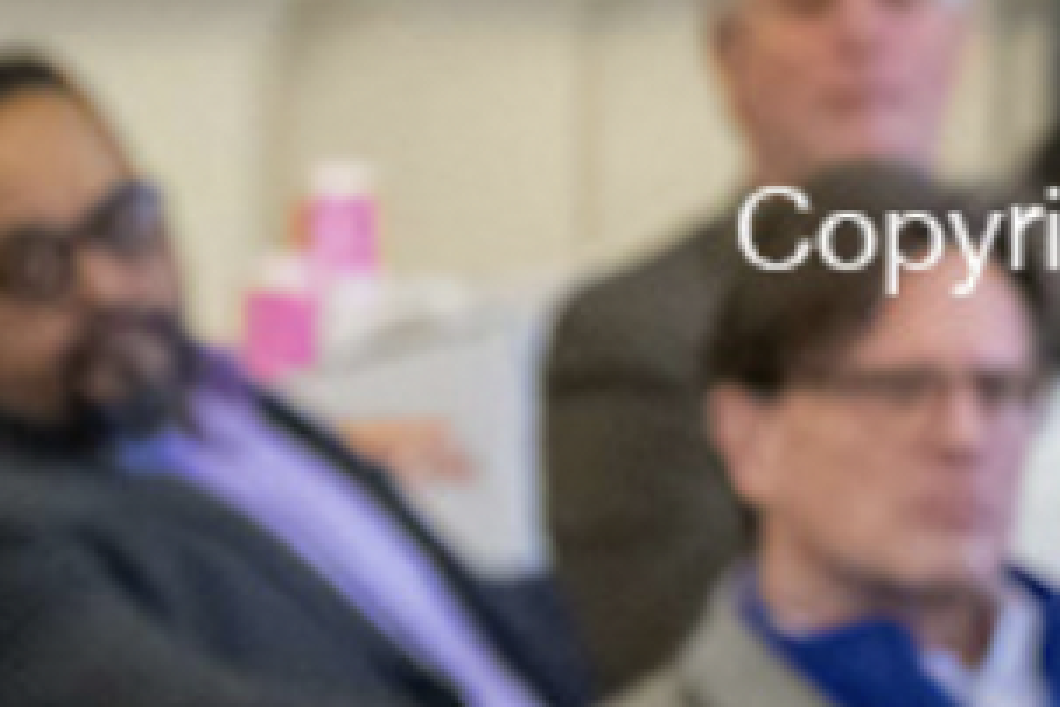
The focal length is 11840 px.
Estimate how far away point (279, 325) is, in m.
13.44
